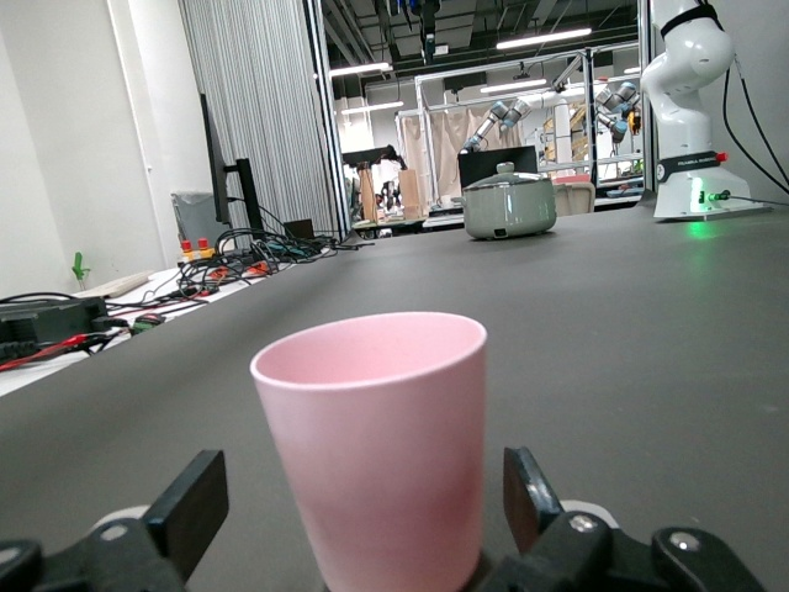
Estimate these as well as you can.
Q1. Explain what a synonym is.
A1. A synonym is a word that has the same or nearly the same meaning as another word.

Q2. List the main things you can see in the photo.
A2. Cup, lidded pot, robot arms, cables, monitor, gripper

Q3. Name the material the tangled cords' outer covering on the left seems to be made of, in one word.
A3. Plastic

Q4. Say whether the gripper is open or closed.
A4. It is open.

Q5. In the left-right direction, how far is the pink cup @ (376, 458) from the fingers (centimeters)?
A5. Approximately 0.5cm right.

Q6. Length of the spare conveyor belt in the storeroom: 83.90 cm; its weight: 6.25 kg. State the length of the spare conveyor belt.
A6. 83.90 cm

